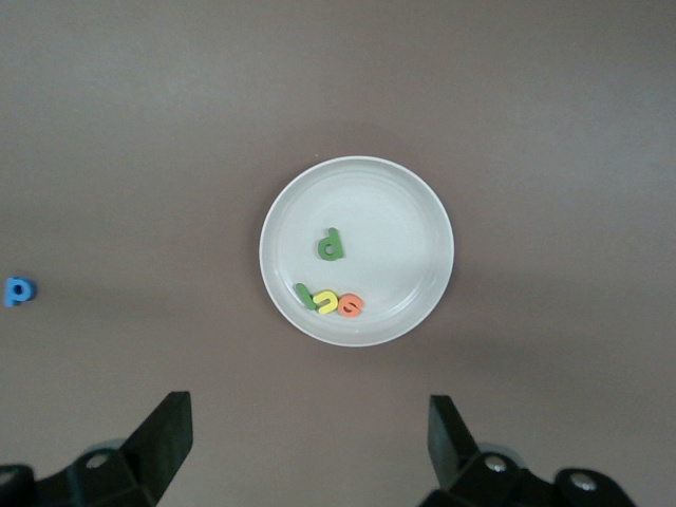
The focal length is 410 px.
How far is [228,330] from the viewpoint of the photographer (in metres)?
0.457

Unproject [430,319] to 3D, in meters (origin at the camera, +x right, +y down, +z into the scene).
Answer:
(0.101, 0.072, 0.459)

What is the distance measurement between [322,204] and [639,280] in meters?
0.365

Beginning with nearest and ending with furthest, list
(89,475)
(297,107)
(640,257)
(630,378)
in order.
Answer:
1. (89,475)
2. (297,107)
3. (640,257)
4. (630,378)

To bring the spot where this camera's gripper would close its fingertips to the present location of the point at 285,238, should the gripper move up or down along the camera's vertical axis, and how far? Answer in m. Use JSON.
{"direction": "up", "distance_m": 0.078}

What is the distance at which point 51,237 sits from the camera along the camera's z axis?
43.0cm

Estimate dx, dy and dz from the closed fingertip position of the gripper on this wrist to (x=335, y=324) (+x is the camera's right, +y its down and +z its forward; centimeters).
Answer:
(0.5, 1.6, 28.4)

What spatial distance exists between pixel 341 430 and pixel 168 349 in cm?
22.3

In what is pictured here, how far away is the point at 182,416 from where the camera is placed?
14.1 cm

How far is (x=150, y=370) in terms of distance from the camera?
1.528 ft

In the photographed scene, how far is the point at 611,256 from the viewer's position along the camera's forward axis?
17.65 inches

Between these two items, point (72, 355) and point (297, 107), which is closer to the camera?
point (297, 107)

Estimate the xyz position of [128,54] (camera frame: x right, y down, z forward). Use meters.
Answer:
(-0.206, -0.195, 0.394)

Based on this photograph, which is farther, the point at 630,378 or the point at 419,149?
the point at 630,378

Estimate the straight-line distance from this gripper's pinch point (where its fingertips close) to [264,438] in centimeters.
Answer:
36.9

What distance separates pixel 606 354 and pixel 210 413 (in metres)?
0.469

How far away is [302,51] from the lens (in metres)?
0.397

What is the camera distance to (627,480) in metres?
0.506

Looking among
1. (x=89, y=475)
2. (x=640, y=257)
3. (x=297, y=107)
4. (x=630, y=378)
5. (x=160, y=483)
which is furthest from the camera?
(x=630, y=378)

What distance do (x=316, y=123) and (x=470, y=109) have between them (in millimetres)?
157

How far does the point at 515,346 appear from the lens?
0.468 metres

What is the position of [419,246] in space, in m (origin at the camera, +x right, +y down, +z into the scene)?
(0.084, -0.009, 0.433)

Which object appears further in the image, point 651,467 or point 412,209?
point 651,467

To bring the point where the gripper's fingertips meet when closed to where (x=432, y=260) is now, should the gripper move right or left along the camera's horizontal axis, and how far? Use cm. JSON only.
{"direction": "right", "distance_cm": 10.8}

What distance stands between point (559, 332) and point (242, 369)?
36.5 centimetres

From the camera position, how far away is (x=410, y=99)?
0.409 meters

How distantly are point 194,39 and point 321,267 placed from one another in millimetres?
257
